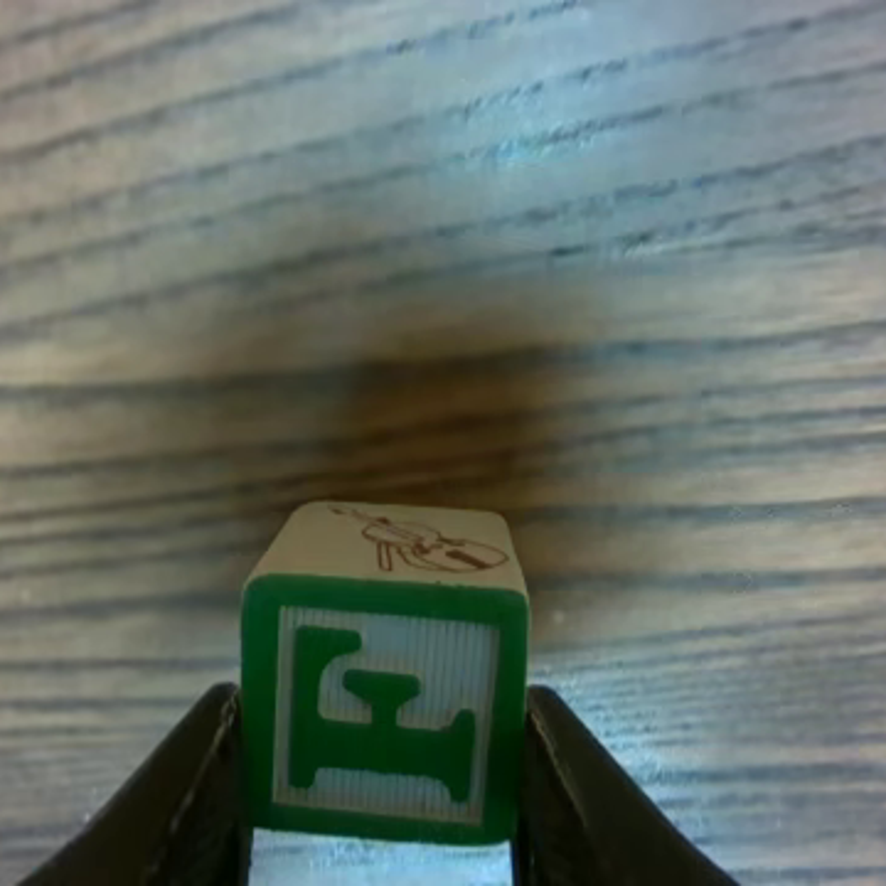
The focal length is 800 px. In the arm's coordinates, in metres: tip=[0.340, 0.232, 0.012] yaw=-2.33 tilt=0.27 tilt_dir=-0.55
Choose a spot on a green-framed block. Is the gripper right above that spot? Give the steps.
Green-framed block: pixel (387, 678)
Spot straight below the gripper: (377, 732)
Gap right in the image ≈ 0.002 m
Gap up in the image ≈ 0.013 m
Image right, in the arm's axes = (cos(yaw), sin(yaw)) = (cos(-2.33), sin(-2.33)) = (-0.688, -0.725)
Image up, in the arm's axes = (-sin(yaw), cos(yaw)) = (0.725, -0.688)
Move = gap right · image right + gap up · image up = 0.002 · (-0.688, -0.725) + 0.013 · (0.725, -0.688) = (0.008, -0.010) m
New position = tip + move = (0.340, 0.232) + (0.008, -0.010) = (0.348, 0.222) m
Length of the move = √(0.008² + (-0.010)²) = 0.013 m
Lined up (within 0.02 m)? 0.013 < 0.02, so yes
